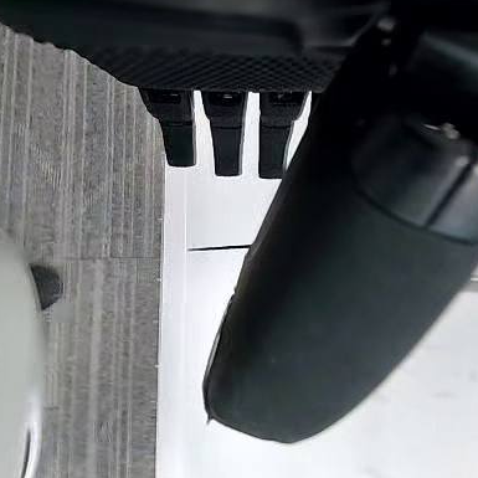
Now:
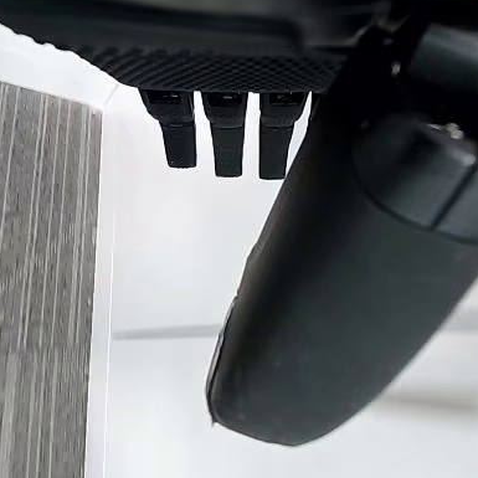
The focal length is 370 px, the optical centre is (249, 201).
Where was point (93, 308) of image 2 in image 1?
[164, 226]
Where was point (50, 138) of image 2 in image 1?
hidden
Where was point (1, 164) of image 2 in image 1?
[80, 83]
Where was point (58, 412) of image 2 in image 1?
[138, 313]
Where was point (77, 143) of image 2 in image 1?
hidden
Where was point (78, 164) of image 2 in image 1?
hidden
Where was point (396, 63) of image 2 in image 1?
on the gripper
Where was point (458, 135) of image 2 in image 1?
on the gripper
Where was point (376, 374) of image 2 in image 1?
on the gripper
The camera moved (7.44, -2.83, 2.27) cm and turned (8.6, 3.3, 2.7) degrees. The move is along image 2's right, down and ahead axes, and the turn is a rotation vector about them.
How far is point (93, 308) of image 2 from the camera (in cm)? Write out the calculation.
Match in image 1: (164, 226)
Lens distortion: small
Without the rotation = (164, 226) rotated by (-8.6, -3.3, -2.7) degrees = (142, 288)
Parallax in x = 142 − 93 = 49 px
Pixels from centre = 142 − 249 = -107 px
Depth = (focal length × move right − pixels from centre × move ahead) ÷ parallax = (370 × 7.44 − (-107) × 2.27) ÷ 49 = (2752.8 − (-242.89)) ÷ 49 = 2995.69 ÷ 49 = 61.1 cm
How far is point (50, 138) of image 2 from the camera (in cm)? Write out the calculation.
Match in image 1: hidden, so can't triangulate
Depth by eye ≈ 64.6 cm
